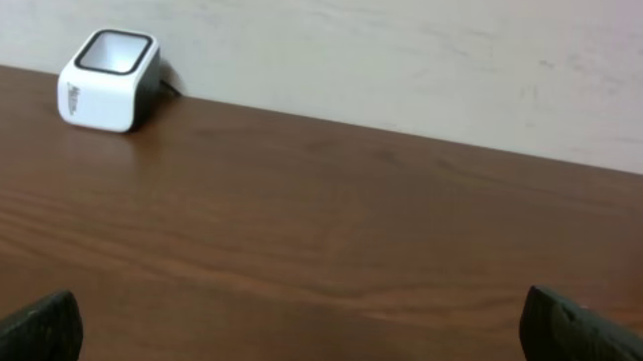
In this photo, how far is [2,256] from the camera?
0.300 metres

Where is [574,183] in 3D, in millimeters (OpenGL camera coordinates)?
(319, -4, -566)

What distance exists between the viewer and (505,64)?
1.843ft

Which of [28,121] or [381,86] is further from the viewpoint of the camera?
[381,86]

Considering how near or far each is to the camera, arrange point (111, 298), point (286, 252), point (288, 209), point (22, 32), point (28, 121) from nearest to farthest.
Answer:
point (111, 298)
point (286, 252)
point (288, 209)
point (28, 121)
point (22, 32)

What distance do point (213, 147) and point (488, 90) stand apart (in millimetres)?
361

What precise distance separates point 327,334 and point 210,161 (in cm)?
23.8

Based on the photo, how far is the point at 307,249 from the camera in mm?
368

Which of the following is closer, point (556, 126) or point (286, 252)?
point (286, 252)

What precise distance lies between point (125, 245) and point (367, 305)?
0.630ft

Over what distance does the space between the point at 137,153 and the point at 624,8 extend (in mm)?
588

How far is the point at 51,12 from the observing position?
536 mm

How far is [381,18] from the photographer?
0.531 m

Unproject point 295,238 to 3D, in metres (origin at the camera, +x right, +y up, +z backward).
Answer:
(-0.023, -0.050, -0.377)

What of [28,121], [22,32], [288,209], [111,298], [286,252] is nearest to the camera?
[111,298]

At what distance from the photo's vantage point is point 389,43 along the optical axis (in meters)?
0.546

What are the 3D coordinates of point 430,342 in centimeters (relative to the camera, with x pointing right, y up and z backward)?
(7.5, -11.3, -30.8)

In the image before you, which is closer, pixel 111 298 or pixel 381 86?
pixel 111 298

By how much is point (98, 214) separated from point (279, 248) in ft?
0.508

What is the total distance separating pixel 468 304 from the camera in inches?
13.65

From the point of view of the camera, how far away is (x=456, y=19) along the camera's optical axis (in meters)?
0.534

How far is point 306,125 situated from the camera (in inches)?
22.65

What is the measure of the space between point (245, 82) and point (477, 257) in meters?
0.357
